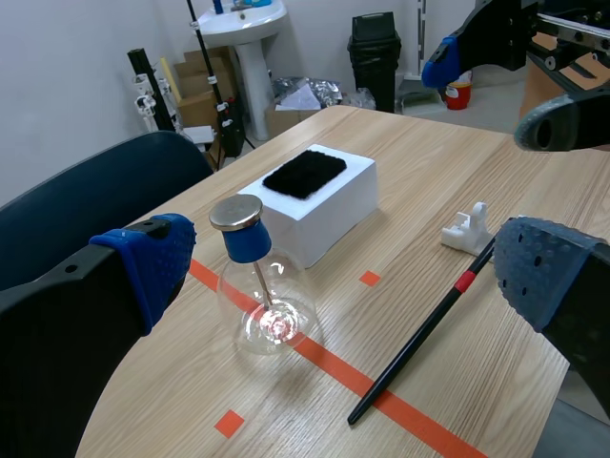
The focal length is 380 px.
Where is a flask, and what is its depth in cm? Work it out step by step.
Location: (265, 298)
Endpoints: (230, 196), (282, 350)
Size in the image = sqrt((282 - 230)^2 + (350 - 196)^2) = 163 px
Real size ≈ 16.0 cm
Depth = focal length * real size / size in the image = 380 * 16.0 / 163 = 37.3 cm
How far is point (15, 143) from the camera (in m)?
1.312
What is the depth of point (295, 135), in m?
0.793
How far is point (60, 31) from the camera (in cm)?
149.3
